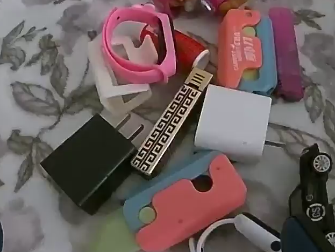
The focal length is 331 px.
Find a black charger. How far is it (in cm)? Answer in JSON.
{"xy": [88, 163], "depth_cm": 20.0}
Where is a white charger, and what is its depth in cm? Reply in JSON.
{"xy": [233, 122], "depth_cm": 19.1}
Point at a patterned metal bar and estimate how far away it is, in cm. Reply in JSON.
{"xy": [171, 128], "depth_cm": 20.4}
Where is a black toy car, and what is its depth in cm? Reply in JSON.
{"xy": [316, 193], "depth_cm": 15.9}
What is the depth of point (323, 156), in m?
0.164
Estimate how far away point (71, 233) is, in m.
0.208
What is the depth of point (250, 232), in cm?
15.8
